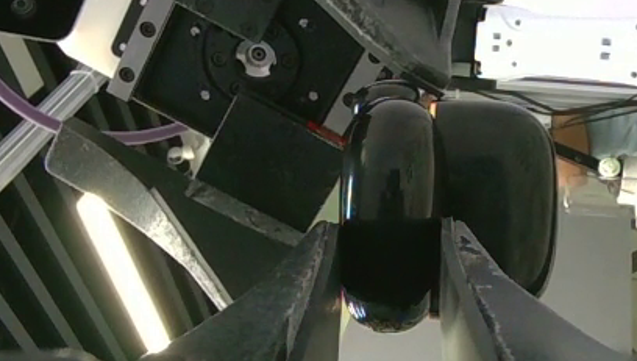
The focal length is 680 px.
Input: In this picture, how far from the camera is the spot at (225, 99)?
Output: About 27.2 centimeters
Input: Tell me which of the spot at (122, 358) and the spot at (408, 103) sits nearer to the lens.
Output: The spot at (408, 103)
Input: Under 50 centimeters from the camera, the spot at (236, 141)?
Output: Yes
Input: How far does the spot at (178, 27) lie from the point of view of this shot?
Output: About 26.4 centimeters
Input: Please tell me whether the spot at (565, 46) or the spot at (169, 177) is farther from the camera.
Output: The spot at (565, 46)
Input: Between the spot at (225, 99) and the spot at (169, 177), what's the distance?
Output: About 4.1 centimeters
